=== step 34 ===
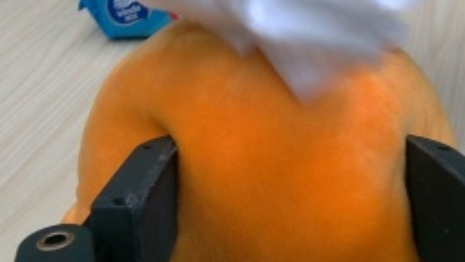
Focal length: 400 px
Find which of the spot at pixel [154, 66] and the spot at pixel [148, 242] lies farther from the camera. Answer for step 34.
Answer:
spot at pixel [154, 66]
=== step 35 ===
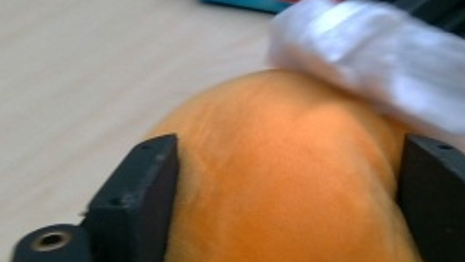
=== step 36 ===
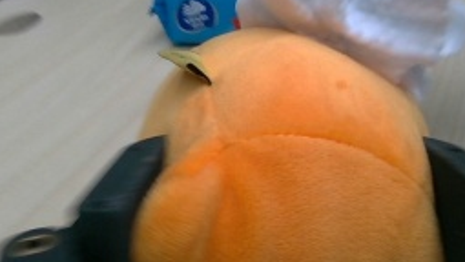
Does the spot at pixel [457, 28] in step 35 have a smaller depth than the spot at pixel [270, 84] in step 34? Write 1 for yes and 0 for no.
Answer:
0
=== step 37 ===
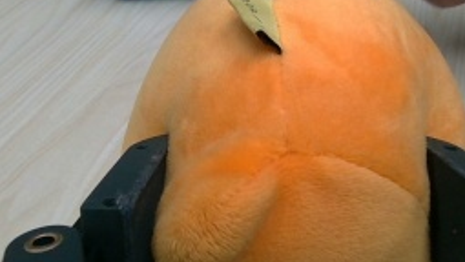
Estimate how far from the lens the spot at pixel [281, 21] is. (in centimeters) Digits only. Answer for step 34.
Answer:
8.1
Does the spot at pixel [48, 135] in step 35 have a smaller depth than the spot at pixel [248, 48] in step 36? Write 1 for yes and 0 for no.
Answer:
0
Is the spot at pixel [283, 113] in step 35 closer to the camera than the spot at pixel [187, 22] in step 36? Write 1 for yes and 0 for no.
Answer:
1
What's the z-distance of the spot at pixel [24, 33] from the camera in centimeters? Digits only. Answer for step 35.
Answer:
31.7
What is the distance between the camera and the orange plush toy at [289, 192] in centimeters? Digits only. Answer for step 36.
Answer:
7.2
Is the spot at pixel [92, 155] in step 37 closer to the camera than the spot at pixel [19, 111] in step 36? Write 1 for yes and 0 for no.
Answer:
1
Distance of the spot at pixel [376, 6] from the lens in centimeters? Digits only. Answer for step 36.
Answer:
10.1
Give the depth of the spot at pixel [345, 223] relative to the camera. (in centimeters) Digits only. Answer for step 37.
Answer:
6.5
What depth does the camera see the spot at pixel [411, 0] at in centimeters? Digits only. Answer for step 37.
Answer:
29.1
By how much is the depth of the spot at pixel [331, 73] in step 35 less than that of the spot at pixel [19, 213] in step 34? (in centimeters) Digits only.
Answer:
12.9
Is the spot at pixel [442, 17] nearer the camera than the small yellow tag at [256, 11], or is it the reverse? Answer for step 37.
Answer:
small yellow tag at [256, 11]
